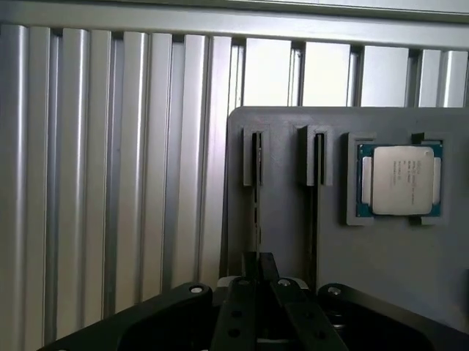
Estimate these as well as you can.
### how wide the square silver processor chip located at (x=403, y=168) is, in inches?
Roughly 1.5 inches.

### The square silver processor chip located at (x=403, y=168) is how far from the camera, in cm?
Roughly 17.5 centimeters.

